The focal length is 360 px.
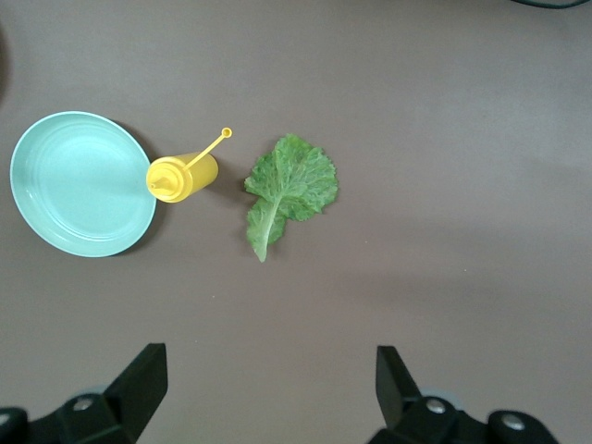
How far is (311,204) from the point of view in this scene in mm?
491

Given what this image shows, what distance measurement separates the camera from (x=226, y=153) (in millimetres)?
497

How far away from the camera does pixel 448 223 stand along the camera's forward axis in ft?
1.689

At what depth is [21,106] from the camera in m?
0.484

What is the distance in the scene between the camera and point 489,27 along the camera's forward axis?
1.495ft

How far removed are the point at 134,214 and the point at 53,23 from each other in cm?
26.4

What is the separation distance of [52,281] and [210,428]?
0.351 meters

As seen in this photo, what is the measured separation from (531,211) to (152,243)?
55.3 cm

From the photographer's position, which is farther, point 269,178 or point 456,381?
point 456,381

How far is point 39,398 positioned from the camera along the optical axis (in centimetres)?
59.1

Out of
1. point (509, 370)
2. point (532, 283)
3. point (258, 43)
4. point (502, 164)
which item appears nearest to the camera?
point (258, 43)

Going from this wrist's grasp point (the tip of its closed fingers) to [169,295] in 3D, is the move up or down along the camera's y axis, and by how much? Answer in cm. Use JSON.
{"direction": "down", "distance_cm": 5.1}

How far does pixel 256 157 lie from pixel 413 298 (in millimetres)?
313

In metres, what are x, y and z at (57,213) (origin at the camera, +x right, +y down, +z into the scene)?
(-0.345, -0.015, 0.509)

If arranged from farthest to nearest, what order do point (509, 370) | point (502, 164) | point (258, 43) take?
1. point (509, 370)
2. point (502, 164)
3. point (258, 43)

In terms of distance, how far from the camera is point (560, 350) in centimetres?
56.2

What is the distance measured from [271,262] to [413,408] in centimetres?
43.4

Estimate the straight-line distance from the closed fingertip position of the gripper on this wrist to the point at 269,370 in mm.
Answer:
449

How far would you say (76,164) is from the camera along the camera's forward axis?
494mm

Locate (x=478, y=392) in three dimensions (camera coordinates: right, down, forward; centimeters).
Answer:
(29.5, 27.7, 58.1)

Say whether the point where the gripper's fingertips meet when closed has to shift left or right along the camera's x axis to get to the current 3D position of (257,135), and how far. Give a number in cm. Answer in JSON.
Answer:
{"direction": "left", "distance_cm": 4.5}

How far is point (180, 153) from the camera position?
0.496 meters

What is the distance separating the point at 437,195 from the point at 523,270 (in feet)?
0.589

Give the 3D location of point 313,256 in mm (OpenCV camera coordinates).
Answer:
(22, 49, 530)

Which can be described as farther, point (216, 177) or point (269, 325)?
point (269, 325)

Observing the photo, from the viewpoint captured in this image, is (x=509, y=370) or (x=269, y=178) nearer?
(x=269, y=178)

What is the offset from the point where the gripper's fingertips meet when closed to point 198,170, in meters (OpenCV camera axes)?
(-0.100, -0.119, 0.235)
